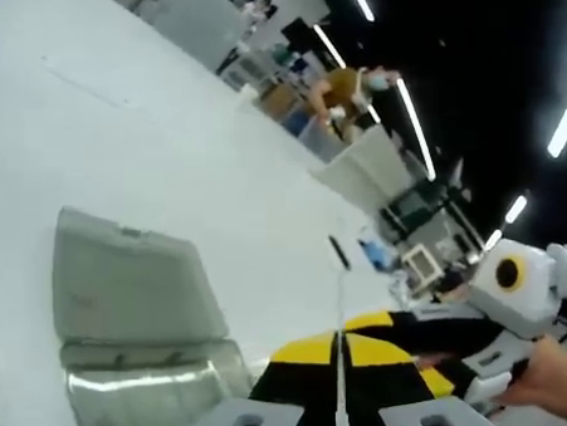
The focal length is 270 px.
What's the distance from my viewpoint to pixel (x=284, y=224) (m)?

Approx. 0.602m.

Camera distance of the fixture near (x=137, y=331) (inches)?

Approx. 7.2in.

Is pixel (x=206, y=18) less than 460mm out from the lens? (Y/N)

N.

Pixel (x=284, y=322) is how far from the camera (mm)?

Approx. 372mm.

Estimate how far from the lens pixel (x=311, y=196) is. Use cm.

Approx. 91.4cm.

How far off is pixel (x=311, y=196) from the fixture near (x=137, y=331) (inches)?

Approx. 30.7in.

